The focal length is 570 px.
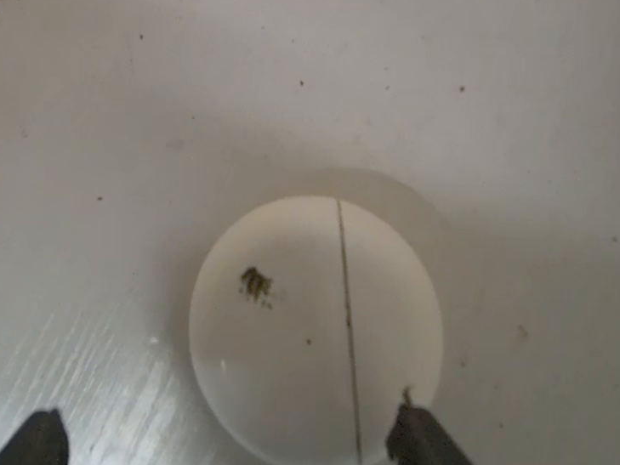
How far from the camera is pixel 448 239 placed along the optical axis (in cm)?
13.2

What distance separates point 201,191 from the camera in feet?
0.43

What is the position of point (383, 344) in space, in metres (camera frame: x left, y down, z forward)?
(-0.013, 0.018, 0.115)

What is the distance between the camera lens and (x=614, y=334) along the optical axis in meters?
0.13

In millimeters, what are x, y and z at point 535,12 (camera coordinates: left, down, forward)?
(-49, -46, 128)

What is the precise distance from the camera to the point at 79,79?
0.13 m

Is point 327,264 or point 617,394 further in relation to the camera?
point 617,394

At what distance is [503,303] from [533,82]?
4.5 cm

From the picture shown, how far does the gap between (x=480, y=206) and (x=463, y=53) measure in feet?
0.10

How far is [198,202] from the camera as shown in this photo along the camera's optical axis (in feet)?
0.43

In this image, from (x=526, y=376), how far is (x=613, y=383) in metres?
0.02

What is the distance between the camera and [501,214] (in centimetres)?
13.1

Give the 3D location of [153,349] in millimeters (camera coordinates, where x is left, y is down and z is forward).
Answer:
(37, 24, 135)

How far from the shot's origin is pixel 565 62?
0.422 ft

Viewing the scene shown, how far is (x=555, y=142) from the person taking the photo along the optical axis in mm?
130

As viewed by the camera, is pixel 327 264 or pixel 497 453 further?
pixel 497 453

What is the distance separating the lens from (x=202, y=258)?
133 mm

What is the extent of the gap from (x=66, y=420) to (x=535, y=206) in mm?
114

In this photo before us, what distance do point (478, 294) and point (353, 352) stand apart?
34 mm

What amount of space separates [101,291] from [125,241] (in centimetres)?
1.2
